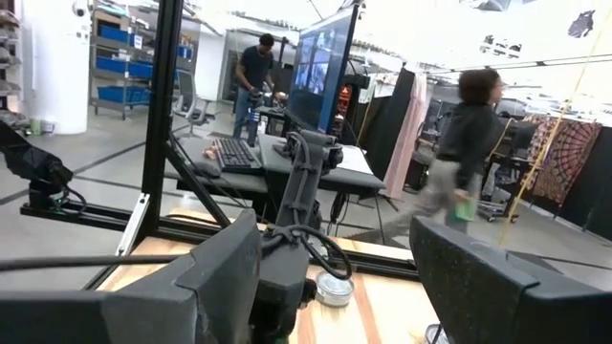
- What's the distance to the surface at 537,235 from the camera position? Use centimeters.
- Looking through the camera, the surface at 537,235 is about 444.9 centimeters away.
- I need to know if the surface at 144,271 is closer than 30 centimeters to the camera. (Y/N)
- N
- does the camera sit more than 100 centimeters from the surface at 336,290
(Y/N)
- N
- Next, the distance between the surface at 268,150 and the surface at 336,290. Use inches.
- In the real scene, the surface at 268,150 and the surface at 336,290 are separated by 29.6 inches, point to point.
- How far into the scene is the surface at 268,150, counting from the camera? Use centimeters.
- The camera is separated from the surface at 268,150 by 128.0 centimeters.
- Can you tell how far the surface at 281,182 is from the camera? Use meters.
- Measured from the camera, the surface at 281,182 is 1.080 meters away.
